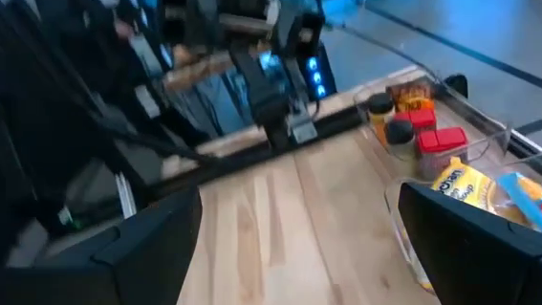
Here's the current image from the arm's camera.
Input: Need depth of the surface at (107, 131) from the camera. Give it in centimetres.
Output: 65.4 cm
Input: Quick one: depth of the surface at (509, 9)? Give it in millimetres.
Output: 2750 mm
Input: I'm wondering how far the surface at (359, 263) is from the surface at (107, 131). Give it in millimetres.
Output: 551 mm
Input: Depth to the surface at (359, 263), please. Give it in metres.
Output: 0.449 m
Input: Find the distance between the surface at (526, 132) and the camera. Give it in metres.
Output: 1.597 m
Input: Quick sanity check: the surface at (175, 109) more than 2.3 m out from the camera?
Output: No
